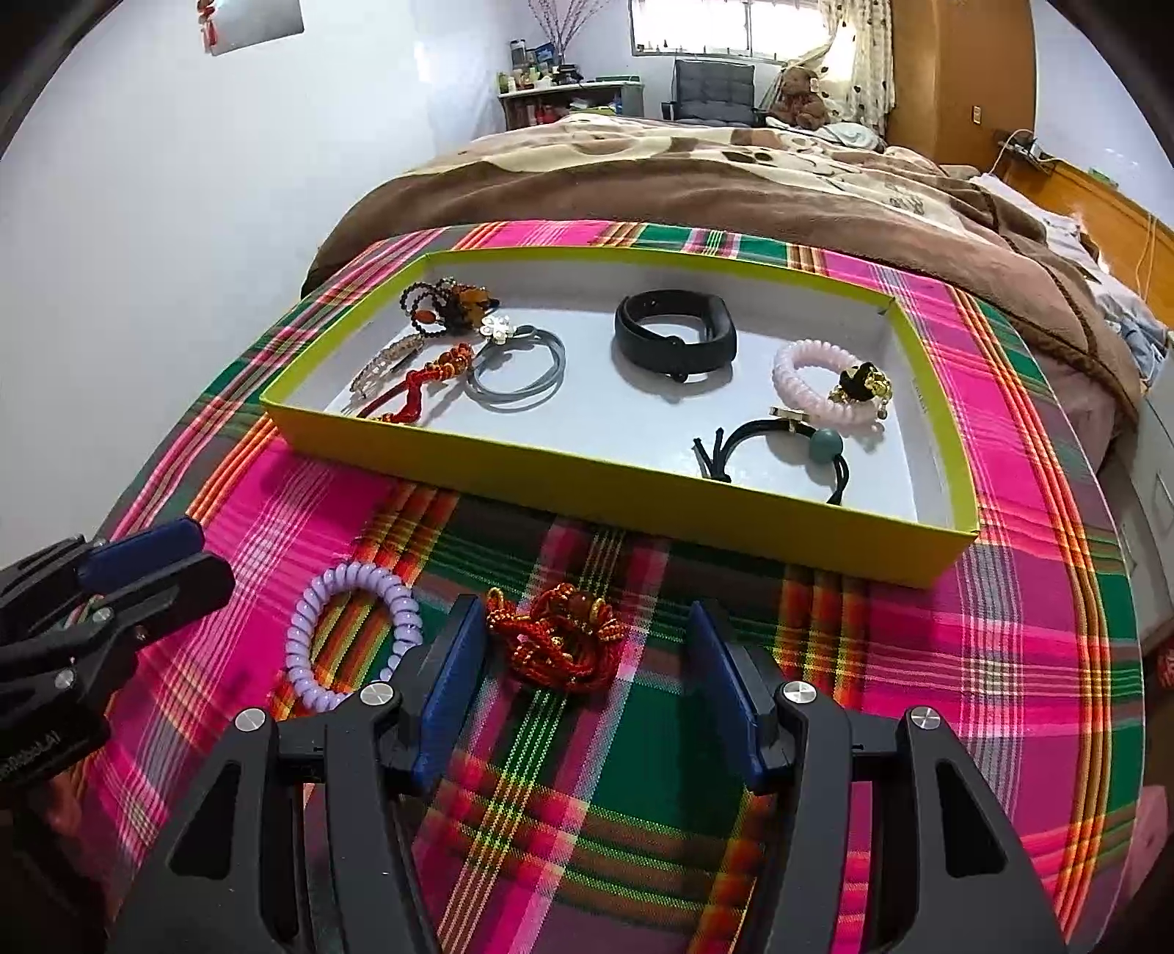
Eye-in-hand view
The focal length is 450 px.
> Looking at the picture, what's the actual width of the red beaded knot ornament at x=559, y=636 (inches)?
Approximately 1.3in.
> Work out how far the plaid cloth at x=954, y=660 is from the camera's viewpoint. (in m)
Approximately 0.101m.
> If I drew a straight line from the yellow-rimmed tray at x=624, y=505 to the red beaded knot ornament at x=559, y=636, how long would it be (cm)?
Approximately 4.3cm.
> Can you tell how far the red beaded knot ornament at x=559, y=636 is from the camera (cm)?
Approximately 11.7cm.
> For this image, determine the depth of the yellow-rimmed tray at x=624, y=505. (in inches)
Approximately 5.2in.
